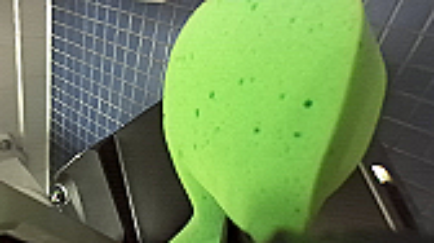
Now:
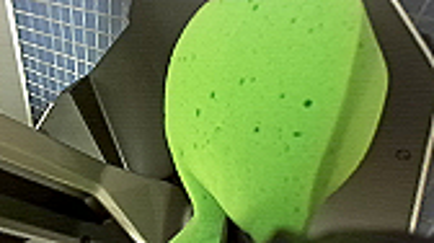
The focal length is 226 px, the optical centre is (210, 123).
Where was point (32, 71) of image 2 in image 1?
[58, 101]
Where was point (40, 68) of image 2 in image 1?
[65, 100]
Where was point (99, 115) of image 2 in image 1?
[119, 173]
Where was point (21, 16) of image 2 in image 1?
[58, 55]
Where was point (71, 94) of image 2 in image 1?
[97, 153]
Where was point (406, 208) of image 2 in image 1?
out of view
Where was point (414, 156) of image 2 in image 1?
out of view
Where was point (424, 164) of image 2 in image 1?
out of view
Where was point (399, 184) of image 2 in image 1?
out of view
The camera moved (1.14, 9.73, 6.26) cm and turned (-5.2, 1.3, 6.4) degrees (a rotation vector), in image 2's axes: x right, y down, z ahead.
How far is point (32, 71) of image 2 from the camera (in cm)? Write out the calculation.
In image 1: (58, 101)
Lens distortion: small
With the camera's turn undone = (58, 101) rotated by (5.2, -1.3, -6.4) degrees = (46, 98)
Shift in y = 98 − 71 = 27 px
Pixels from centre = 98 − 123 = -25 px
Depth = (focal length × move down − pixels from centre × move ahead) ÷ shift = (226 × 9.73 − (-25) × 6.26) ÷ 27 = (2198.98 − (-156.5)) ÷ 27 = 2355.48 ÷ 27 = 87.2 cm
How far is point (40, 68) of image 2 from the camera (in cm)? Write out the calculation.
In image 1: (65, 100)
Lens distortion: small
With the camera's turn undone = (65, 100) rotated by (5.2, -1.3, -6.4) degrees = (53, 96)
Shift in y = 96 − 68 = 28 px
Pixels from centre = 96 − 123 = -27 px
Depth = (focal length × move down − pixels from centre × move ahead) ÷ shift = (226 × 9.73 − (-27) × 6.26) ÷ 28 = (2198.98 − (-169.02)) ÷ 28 = 2368 ÷ 28 = 84.6 cm
